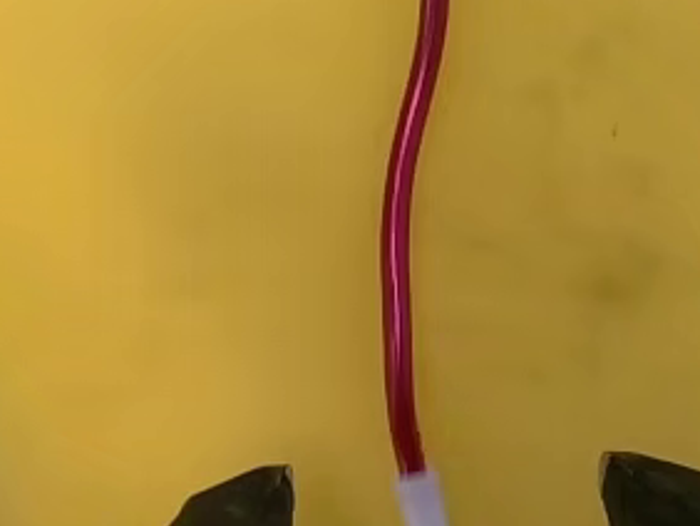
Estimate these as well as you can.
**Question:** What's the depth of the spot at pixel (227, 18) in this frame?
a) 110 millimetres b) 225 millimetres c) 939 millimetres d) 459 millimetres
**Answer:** a)

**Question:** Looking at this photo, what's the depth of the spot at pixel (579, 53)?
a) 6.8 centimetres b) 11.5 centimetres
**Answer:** b)

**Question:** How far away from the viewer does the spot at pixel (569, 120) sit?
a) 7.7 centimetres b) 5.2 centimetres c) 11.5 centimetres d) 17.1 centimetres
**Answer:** c)

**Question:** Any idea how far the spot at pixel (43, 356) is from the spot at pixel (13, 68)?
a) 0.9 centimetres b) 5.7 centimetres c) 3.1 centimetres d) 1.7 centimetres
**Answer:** c)

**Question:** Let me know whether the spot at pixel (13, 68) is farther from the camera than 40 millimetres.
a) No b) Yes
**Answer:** b)

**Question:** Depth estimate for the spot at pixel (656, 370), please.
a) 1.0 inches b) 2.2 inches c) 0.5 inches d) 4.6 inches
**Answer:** d)

